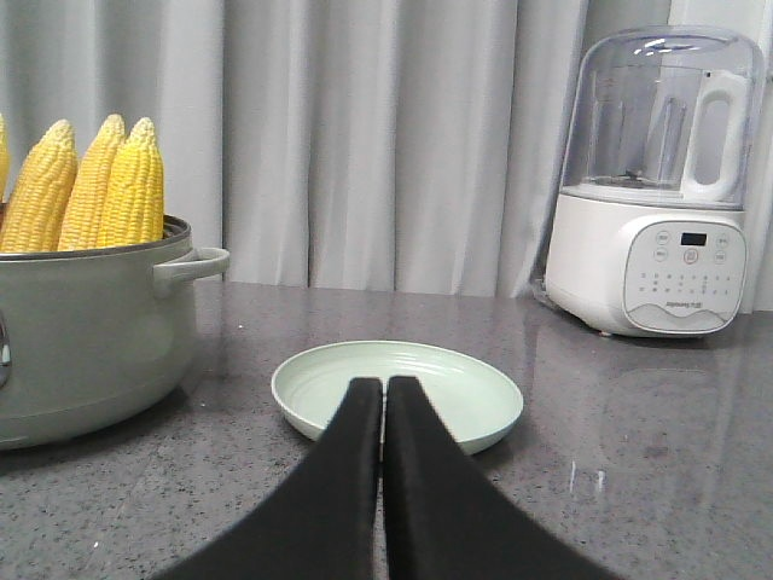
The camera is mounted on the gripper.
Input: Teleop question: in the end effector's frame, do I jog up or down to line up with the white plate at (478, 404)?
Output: Down.
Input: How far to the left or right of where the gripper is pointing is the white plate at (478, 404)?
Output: 7.8 centimeters to the right.
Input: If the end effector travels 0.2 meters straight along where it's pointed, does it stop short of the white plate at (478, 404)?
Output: Yes.
